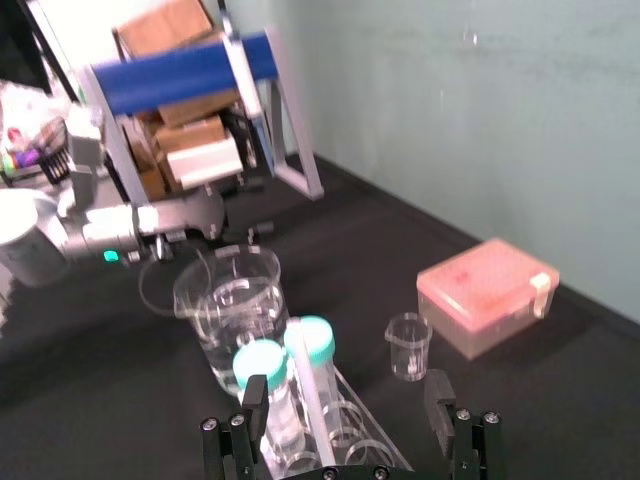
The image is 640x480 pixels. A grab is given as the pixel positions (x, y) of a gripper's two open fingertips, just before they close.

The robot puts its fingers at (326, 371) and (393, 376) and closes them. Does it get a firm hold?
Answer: No

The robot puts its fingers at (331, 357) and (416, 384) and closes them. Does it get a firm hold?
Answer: No

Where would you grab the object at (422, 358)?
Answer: [[376, 350], [442, 352]]

